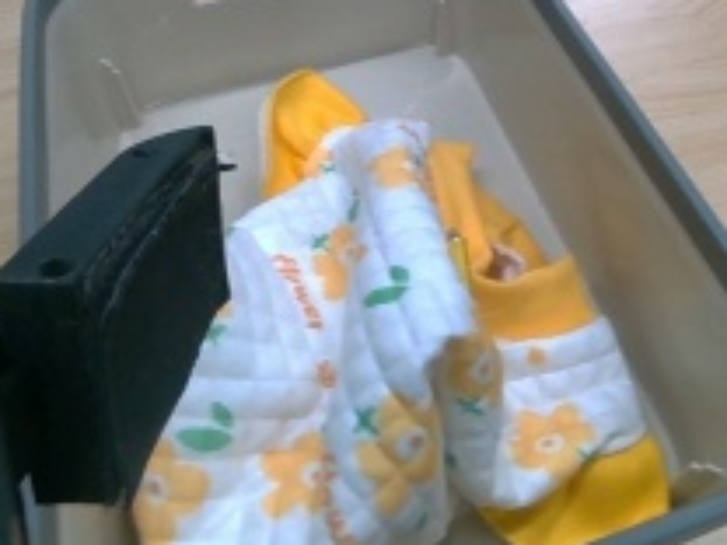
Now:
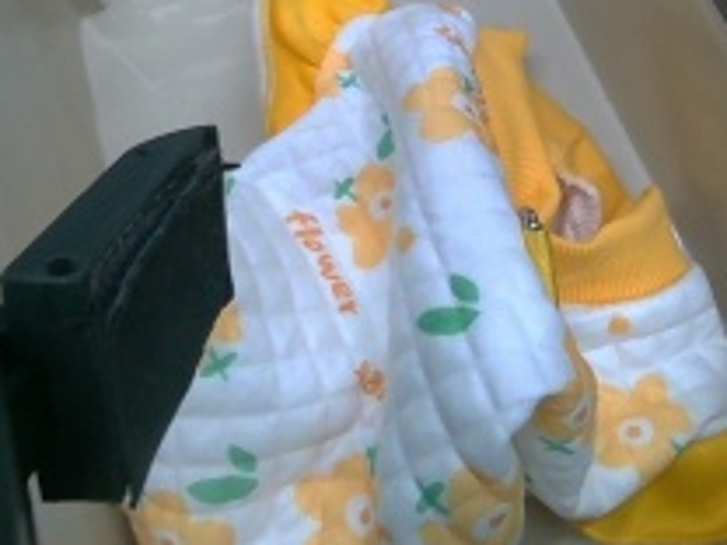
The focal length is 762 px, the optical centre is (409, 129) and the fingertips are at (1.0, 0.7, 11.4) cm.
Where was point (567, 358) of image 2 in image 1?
[472, 319]
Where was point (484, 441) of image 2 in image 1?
[405, 370]
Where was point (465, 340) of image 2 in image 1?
[397, 306]
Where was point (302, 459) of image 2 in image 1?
[269, 430]
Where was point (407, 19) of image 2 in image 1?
[377, 124]
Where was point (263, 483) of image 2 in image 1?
[237, 443]
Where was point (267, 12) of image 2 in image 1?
[270, 116]
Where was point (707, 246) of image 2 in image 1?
[617, 310]
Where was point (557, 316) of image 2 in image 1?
[467, 294]
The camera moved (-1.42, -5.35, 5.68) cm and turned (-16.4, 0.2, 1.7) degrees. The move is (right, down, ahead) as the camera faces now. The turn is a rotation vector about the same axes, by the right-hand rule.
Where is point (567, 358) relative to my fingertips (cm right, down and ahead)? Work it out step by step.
Same point in image 1: (472, 319)
Lens distortion: small
Without the rotation = (472, 319) rotated by (16.4, -0.2, -1.7) degrees = (470, 95)
Parallax in y = 95 - 358 = -263 px
Pixels from centre = 95 - 129 = -34 px
Depth = (focal length × move down - pixels from centre × move ahead) / parallax = (762 × (-5.35) - (-34) × 5.68) / (-263) = (-4076.7 - (-193.12)) / (-263) = -3883.58 / (-263) = 14.8 cm
Right of the camera = (x - centre x) × depth / focal length = (567 - 409) × 14.8 / 762 = 3.1 cm
Down from the camera = (y - centre y) × depth / focal length = (358 - 129) × 14.8 / 762 = 4.4 cm
From the fingertips = (right, down, depth) - fingertips = (3.1, 4.4, 14.8) - (1.0, 0.7, 11.4) = (2.1, 3.7, 3.4) cm
Would the fingertips close on that exact spot? no
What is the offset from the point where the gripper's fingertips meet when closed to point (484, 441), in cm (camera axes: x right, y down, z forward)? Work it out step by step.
Same point in image 1: (405, 370)
Lens distortion: small
Without the rotation = (405, 370) rotated by (16.4, -0.2, -1.7) degrees = (406, 144)
Parallax in y = 144 - 441 = -297 px
Pixels from centre = 144 - 129 = 15 px
Depth = (focal length × move down - pixels from centre × move ahead) / parallax = (762 × (-5.35) - 15 × 5.68) / (-297) = (-4076.7 - 85.2) / (-297) = -4161.9 / (-297) = 14.0 cm
Right of the camera = (x - centre x) × depth / focal length = (484 - 409) × 14.0 / 762 = 1.4 cm
Down from the camera = (y - centre y) × depth / focal length = (441 - 129) × 14.0 / 762 = 5.7 cm
From the fingertips = (right, down, depth) - fingertips = (1.4, 5.7, 14.0) - (1.0, 0.7, 11.4) = (0.4, 5.0, 2.6) cm
Would the fingertips close on that exact spot? no
